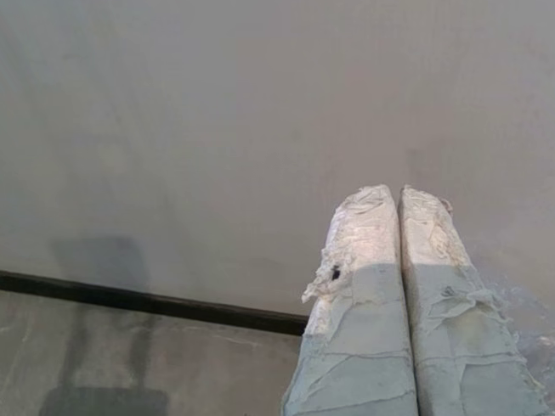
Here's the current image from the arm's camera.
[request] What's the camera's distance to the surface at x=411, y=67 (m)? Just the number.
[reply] 0.489
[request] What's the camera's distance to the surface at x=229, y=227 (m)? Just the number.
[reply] 0.733
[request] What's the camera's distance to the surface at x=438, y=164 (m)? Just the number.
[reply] 0.562
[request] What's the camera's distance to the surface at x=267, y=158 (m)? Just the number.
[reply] 0.619
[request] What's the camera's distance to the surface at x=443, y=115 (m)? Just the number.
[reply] 0.516
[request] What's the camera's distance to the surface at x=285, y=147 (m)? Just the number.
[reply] 0.601
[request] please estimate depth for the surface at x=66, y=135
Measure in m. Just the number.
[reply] 0.675
